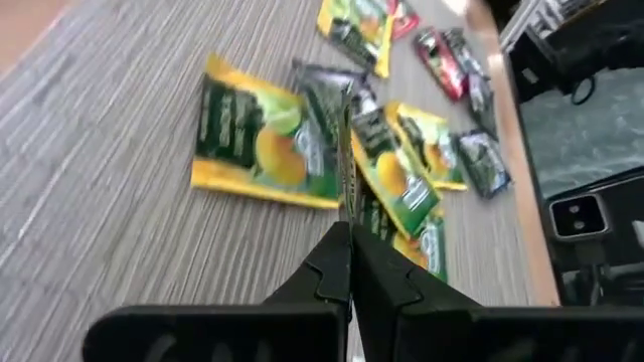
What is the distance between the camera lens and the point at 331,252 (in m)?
0.08

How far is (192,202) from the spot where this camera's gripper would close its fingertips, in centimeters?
6.4

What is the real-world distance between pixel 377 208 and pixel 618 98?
253.6 centimetres

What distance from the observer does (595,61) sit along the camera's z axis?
639mm

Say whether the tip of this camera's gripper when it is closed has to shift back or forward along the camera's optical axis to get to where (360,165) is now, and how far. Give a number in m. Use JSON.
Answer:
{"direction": "forward", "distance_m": 0.075}

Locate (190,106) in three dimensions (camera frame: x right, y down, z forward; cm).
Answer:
(-5.8, -3.4, 14.0)

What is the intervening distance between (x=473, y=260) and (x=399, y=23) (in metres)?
0.22

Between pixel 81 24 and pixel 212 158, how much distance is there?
0.229 feet

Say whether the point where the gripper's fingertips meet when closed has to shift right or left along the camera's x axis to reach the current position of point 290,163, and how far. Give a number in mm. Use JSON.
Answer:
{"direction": "left", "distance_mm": 27}

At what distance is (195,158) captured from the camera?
0.13 meters

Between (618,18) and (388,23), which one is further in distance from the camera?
(618,18)

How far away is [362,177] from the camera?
18.6cm

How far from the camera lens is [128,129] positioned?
12.0 cm

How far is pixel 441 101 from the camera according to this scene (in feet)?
0.98

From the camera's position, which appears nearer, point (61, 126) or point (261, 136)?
point (61, 126)

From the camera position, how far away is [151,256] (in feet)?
0.36

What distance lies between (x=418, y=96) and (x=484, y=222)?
11.9 cm

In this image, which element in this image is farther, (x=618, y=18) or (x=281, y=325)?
(x=618, y=18)

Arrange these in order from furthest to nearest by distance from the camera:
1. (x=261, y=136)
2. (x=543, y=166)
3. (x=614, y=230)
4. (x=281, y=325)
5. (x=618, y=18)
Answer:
(x=543, y=166)
(x=618, y=18)
(x=614, y=230)
(x=261, y=136)
(x=281, y=325)

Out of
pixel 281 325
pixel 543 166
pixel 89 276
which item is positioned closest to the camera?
pixel 281 325

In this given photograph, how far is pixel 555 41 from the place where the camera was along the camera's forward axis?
0.68 metres

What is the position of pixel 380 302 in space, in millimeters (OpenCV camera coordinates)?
(12, 25, 69)

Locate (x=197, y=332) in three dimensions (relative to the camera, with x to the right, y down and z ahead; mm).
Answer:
(-14, 16, 35)

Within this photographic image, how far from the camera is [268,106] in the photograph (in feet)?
0.54

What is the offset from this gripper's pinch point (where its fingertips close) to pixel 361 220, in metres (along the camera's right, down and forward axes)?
(0.010, 0.000, 0.065)

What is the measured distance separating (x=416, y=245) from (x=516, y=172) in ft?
0.76

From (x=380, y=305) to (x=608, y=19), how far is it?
848 millimetres
